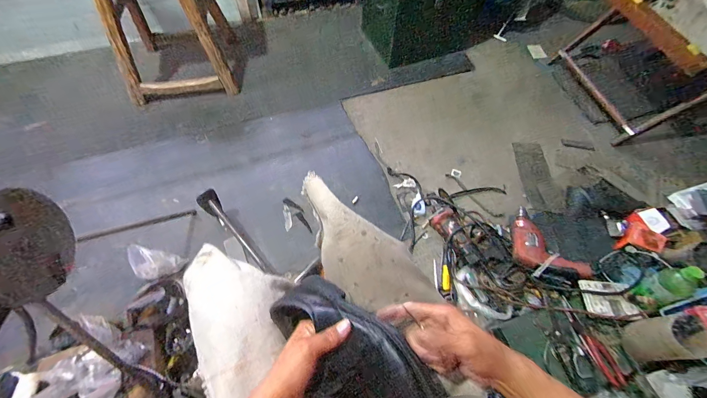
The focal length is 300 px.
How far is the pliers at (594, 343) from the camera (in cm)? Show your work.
Edge pixels: (563, 299), (623, 388)
True size parallel to the image plane ≈ 22.7 cm
Size in the image = √((623 - 563)² + (388 - 299)²) = 107 px
Depth = focal length × true size / size in the image = 300 × 22.7 / 107 = 63.6 cm
